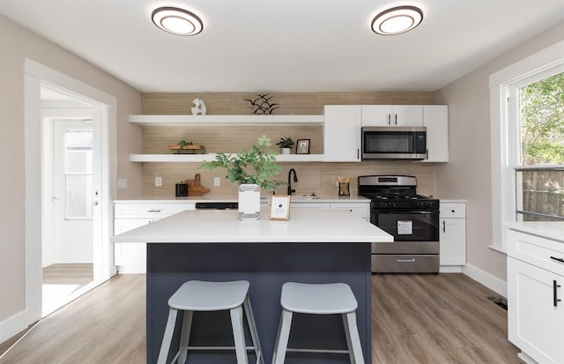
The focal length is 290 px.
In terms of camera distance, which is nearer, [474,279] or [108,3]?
[108,3]

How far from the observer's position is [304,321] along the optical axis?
1685 millimetres

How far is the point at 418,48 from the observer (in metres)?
2.62

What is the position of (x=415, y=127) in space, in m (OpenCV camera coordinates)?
(1.67, -0.68, 3.60)

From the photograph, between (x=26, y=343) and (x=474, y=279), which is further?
(x=474, y=279)

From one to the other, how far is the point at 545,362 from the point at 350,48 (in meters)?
2.58

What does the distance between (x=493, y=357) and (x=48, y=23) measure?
3903 millimetres

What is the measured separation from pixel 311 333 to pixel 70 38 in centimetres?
294

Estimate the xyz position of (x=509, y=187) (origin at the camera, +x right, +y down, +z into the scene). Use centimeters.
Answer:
(219, 5, 276)

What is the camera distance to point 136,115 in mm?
3842

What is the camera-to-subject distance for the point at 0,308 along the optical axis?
201cm

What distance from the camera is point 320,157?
3.74 meters

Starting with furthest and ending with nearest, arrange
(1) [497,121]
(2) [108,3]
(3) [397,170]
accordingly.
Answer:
(3) [397,170]
(1) [497,121]
(2) [108,3]

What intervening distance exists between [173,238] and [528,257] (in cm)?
201

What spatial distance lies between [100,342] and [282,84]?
3152mm

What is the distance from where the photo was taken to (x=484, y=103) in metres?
3.01

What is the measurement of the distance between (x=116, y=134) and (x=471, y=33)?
3.74 meters

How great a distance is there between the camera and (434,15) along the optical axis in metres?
2.07

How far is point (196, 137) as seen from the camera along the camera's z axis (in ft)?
13.3

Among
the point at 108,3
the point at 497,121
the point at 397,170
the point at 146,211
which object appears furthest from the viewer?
the point at 397,170

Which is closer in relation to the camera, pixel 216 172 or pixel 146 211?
pixel 146 211

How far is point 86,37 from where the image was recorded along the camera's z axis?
7.84 ft

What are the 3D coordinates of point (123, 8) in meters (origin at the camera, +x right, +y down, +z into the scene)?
(-1.08, -1.19, 1.97)
